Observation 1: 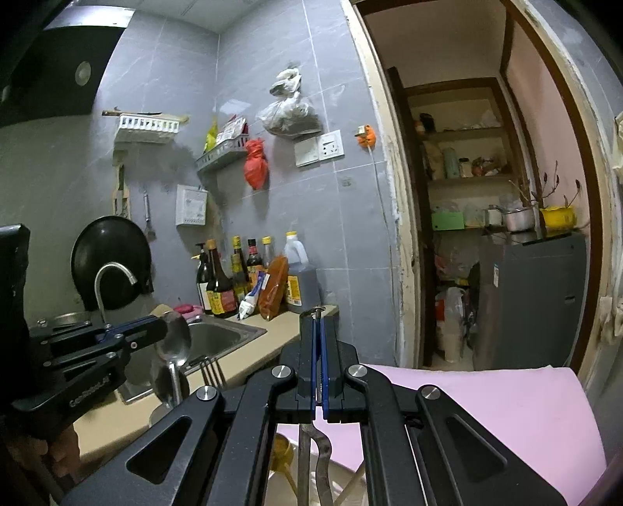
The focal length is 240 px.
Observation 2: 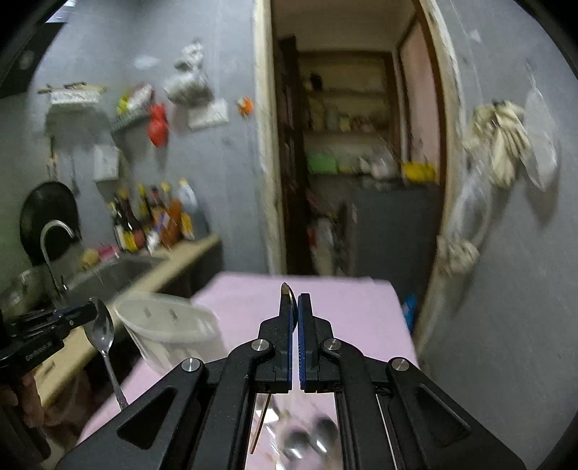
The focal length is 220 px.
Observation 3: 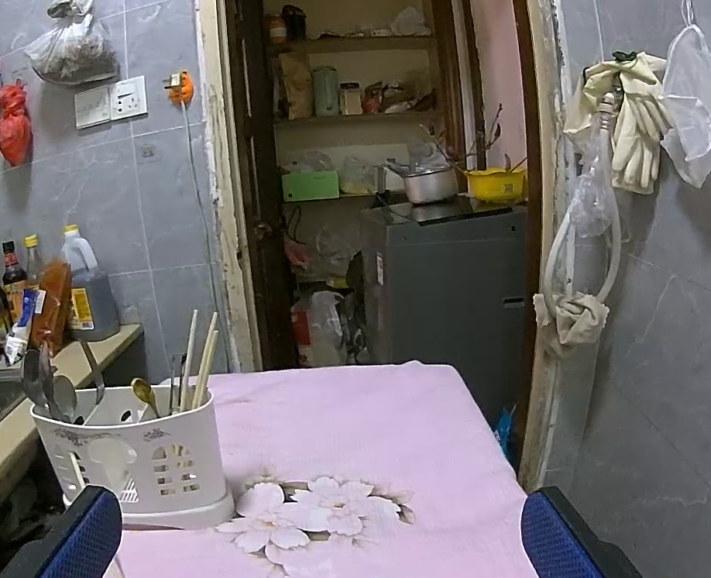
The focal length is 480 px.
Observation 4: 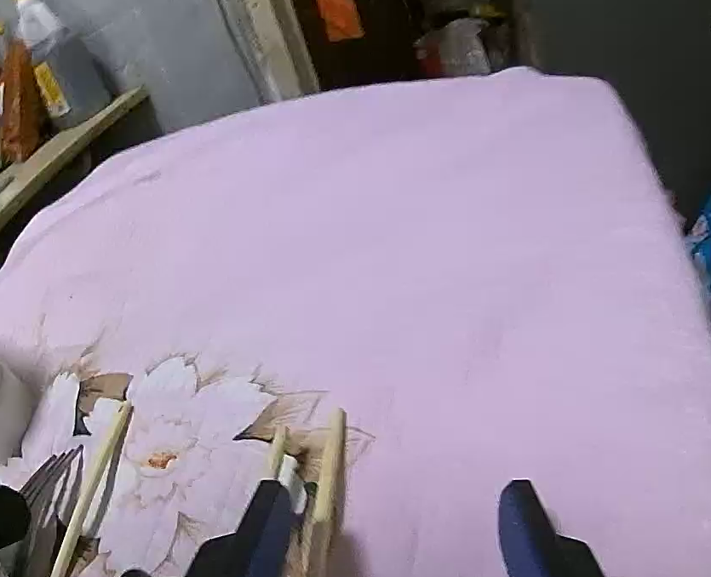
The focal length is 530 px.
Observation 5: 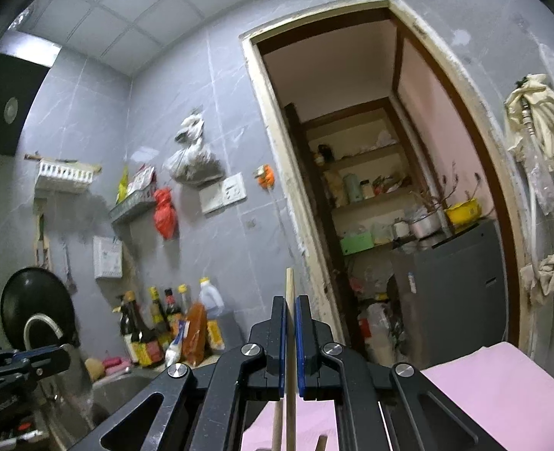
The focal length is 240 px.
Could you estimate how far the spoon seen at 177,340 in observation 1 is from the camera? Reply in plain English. From the lens, the spoon seen at 177,340 in observation 1 is about 169 mm away.
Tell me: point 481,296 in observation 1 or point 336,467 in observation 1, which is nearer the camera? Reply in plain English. Of point 481,296 in observation 1 and point 336,467 in observation 1, the camera is closer to point 336,467 in observation 1.
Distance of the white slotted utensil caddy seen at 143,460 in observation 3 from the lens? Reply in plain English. The camera is separated from the white slotted utensil caddy seen at 143,460 in observation 3 by 370 mm.
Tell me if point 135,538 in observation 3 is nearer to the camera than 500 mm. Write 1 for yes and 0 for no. 1
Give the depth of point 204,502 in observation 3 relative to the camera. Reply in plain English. Along the camera's viewing axis, point 204,502 in observation 3 is 400 mm out.
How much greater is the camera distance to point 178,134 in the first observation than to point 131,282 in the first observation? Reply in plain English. The depth of point 178,134 in the first observation exceeds that of point 131,282 in the first observation by 314 mm.
